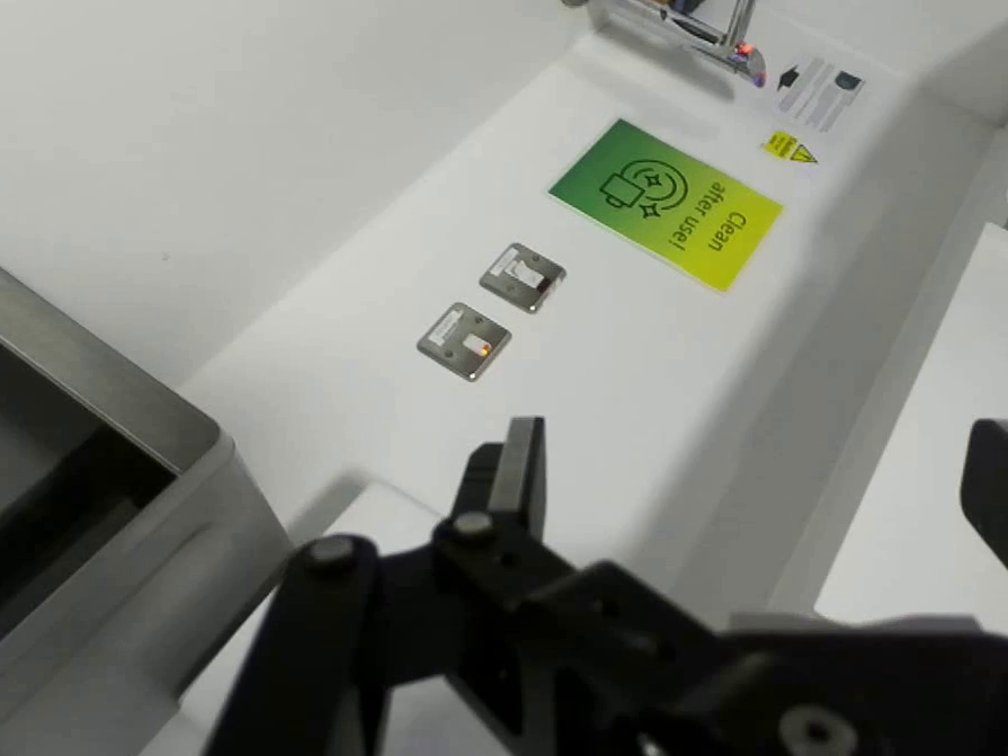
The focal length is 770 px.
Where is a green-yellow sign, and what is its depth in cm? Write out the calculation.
Location: (639, 185)
Edges: (585, 153), (754, 250)
Apparent size = √((754 - 585)² + (250 - 153)²) = 195 px
Real size ≈ 28.9 cm
Depth = focal length · real size / apparent size = 770 · 28.9 / 195 = 114.1 cm
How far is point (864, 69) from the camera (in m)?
1.365
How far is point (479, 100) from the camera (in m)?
1.093
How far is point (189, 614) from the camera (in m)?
0.596
